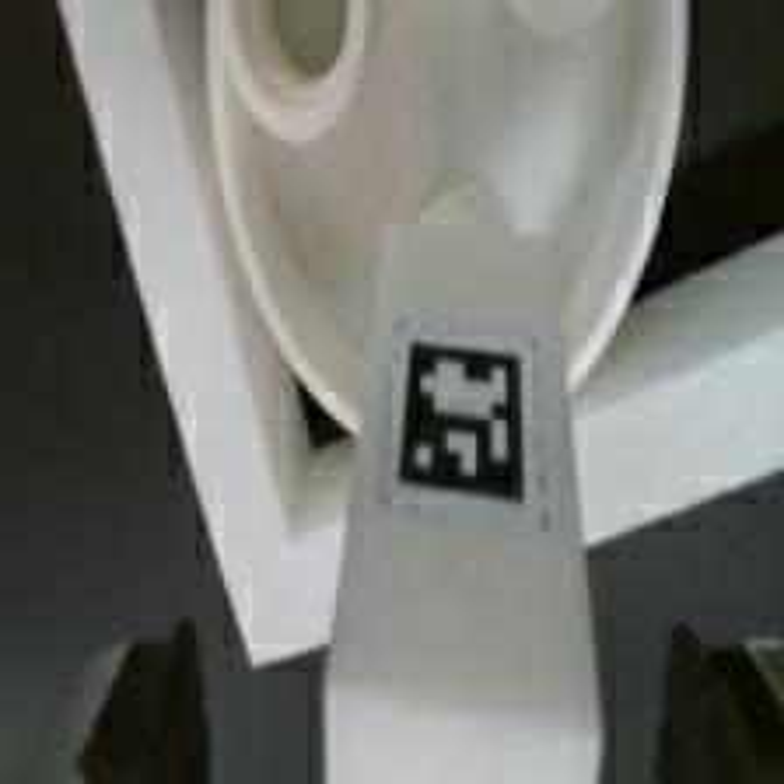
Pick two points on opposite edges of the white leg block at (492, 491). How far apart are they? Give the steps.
Actual size: about 3.4 cm
Edge pixels: (355, 491), (575, 491)
Size in pixels = 575 - 355 = 220 px
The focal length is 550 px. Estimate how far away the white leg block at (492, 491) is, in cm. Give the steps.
Distance from the camera = focal length * actual size / size in pixels = 550 * 3.4 / 220 = 8.5 cm
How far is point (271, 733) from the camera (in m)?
0.203
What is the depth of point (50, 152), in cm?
16.1
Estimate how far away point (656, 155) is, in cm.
11.9
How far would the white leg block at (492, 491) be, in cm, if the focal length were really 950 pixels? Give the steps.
Distance from the camera = focal length * actual size / size in pixels = 950 * 3.4 / 220 = 14.7 cm
